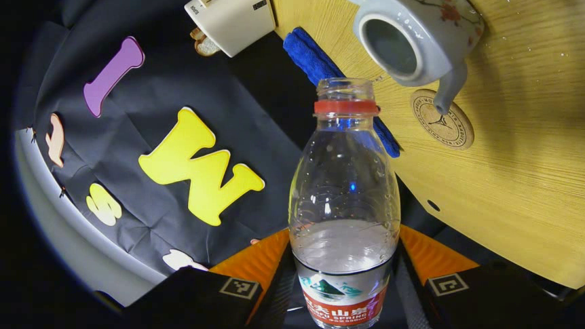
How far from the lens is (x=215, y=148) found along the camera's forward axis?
66.6cm

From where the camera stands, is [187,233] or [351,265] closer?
[351,265]

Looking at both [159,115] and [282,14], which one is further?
[159,115]

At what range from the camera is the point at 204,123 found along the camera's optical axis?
630 millimetres

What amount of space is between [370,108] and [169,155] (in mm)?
733

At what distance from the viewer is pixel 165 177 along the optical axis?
2.256 feet

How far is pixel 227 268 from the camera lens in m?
0.100

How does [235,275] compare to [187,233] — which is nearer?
[235,275]

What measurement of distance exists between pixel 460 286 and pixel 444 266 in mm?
23

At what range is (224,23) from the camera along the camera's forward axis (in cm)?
33.0

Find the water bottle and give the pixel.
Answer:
(345, 209)

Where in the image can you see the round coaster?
[443,120]

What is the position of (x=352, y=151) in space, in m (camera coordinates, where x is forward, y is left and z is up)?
(0.096, -0.027, 0.006)

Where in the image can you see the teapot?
(413, 37)

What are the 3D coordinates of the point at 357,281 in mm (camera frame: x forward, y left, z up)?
(99, -30, -73)

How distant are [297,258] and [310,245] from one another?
0.016 m

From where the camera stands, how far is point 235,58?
1.826 ft

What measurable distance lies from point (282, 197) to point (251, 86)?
40.5 centimetres

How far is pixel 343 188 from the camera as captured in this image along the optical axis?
0.096 metres

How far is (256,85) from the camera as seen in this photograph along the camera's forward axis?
601mm
